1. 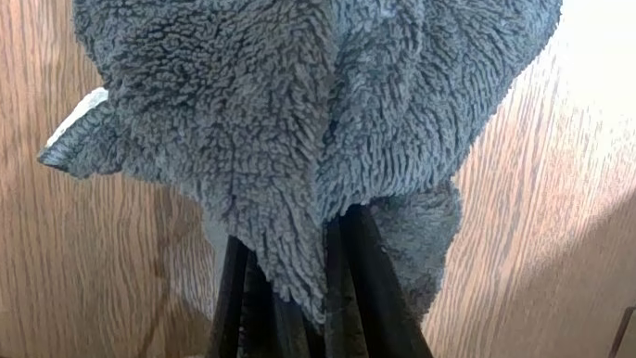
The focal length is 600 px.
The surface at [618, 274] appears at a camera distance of fifty-five centimetres.
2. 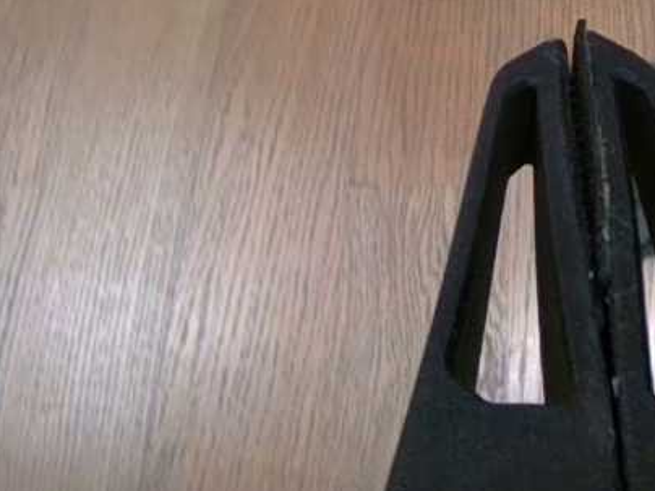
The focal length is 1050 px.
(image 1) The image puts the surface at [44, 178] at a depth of forty-five centimetres.
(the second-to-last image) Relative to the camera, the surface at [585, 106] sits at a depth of forty-nine centimetres.
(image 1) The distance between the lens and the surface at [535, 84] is forty-eight centimetres.
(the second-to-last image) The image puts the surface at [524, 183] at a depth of fifty-one centimetres.
